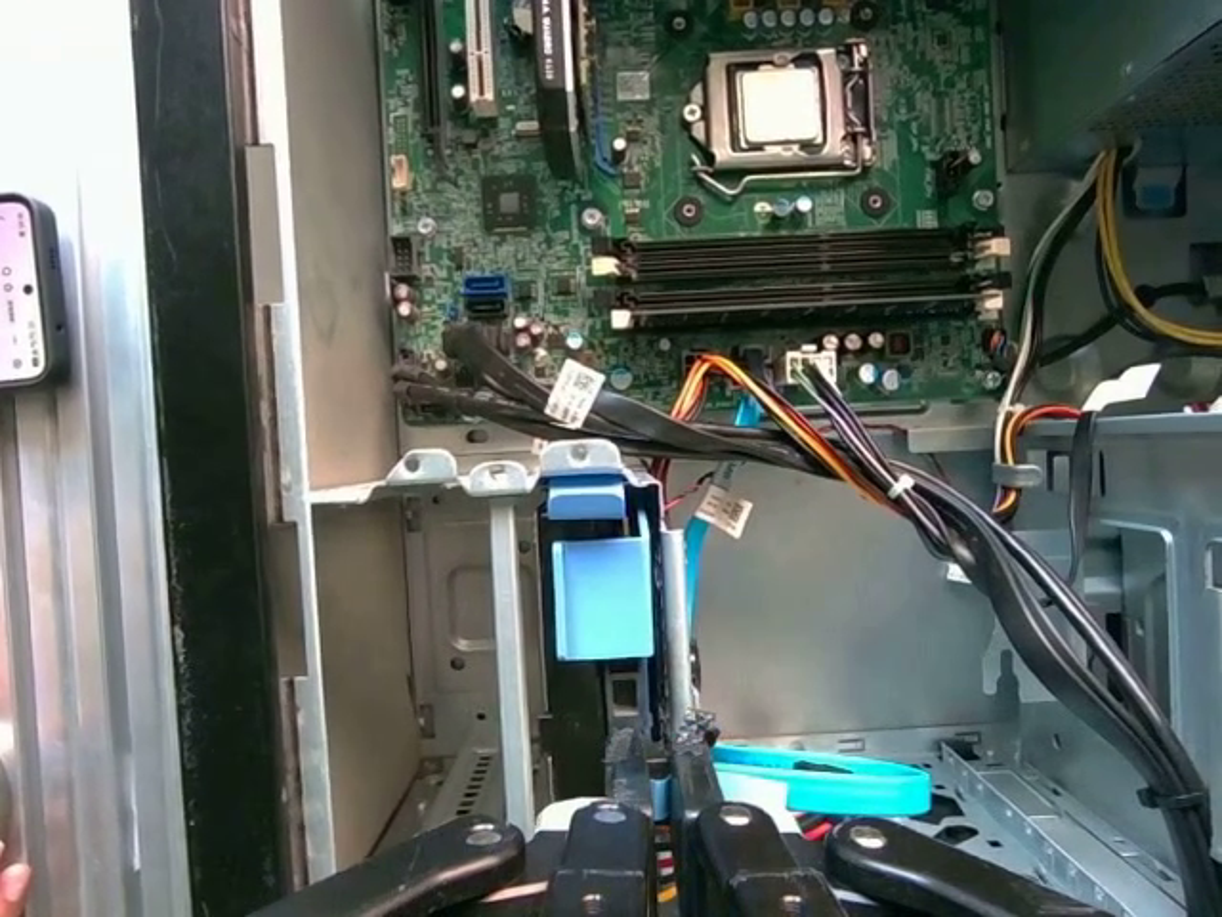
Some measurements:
Can u tell how long the processor socket at <766, 109> is
(Unit: cm)
=> 7.5 cm
To pick up the processor socket at <766, 109>, how wide is it across? (Unit: cm)
=> 4.7 cm
How far does the processor socket at <766, 109> sit from the green motherboard at <482, 205>? (Unit: cm)
=> 11.8 cm
